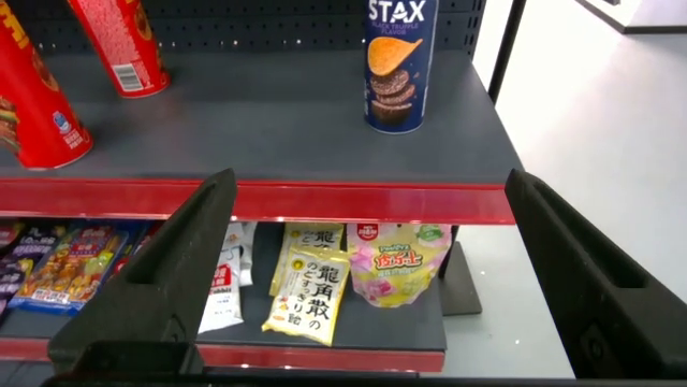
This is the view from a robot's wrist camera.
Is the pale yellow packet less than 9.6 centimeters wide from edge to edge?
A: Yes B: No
B
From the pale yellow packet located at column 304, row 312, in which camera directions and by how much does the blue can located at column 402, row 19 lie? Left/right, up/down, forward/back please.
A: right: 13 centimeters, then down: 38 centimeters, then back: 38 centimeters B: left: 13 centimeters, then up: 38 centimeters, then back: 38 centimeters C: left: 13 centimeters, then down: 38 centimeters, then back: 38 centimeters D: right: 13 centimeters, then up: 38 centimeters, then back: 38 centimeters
D
